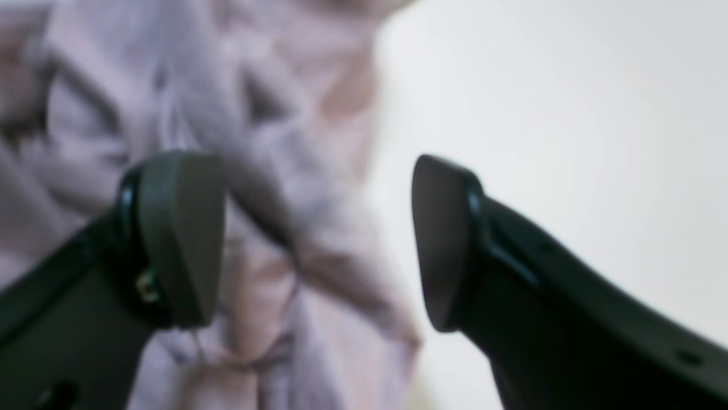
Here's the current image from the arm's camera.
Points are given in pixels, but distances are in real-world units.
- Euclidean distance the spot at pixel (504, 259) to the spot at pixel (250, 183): 0.115 m
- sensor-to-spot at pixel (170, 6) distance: 0.170 m
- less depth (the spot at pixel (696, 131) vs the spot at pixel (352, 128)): the spot at pixel (352, 128)
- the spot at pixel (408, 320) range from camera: 0.182 m
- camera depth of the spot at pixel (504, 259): 0.077 m
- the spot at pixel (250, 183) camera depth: 0.166 m
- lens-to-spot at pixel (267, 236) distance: 0.171 m
